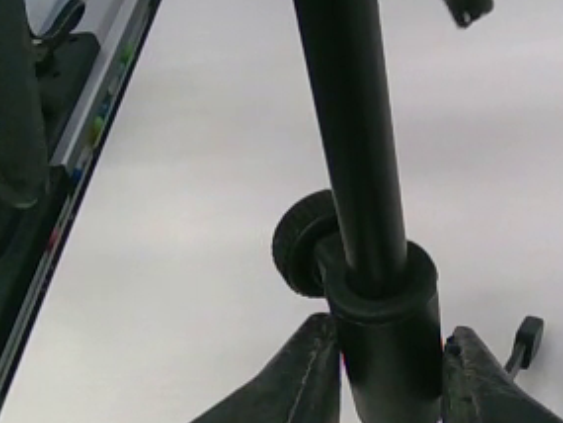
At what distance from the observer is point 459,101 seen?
0.420 m

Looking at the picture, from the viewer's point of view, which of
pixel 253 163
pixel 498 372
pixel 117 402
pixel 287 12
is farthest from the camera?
pixel 287 12

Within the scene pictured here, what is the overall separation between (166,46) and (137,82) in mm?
39

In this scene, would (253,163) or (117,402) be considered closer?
(117,402)

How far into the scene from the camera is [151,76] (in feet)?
1.667

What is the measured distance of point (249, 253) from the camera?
37.2cm

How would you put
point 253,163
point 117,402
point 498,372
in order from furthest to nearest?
1. point 253,163
2. point 117,402
3. point 498,372

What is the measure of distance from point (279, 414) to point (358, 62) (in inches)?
1.75

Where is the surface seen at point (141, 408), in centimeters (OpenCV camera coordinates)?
(-5.6, 8.0, 32.3)

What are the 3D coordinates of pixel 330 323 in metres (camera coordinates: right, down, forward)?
(0.009, 0.020, 0.137)

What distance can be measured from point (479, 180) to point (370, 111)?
0.282 meters

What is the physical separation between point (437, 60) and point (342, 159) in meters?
0.365

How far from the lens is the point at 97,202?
42.7 centimetres

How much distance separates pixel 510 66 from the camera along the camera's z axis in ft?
1.418

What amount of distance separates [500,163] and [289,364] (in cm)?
28.7

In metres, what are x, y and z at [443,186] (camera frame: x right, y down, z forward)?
(0.080, -0.012, 0.374)

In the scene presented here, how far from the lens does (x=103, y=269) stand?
0.388 metres

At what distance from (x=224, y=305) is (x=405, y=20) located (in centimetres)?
23.9

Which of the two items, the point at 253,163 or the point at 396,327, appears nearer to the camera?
the point at 396,327

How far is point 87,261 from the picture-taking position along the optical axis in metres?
0.395

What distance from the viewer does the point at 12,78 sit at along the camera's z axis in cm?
16.1

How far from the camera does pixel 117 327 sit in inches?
14.10
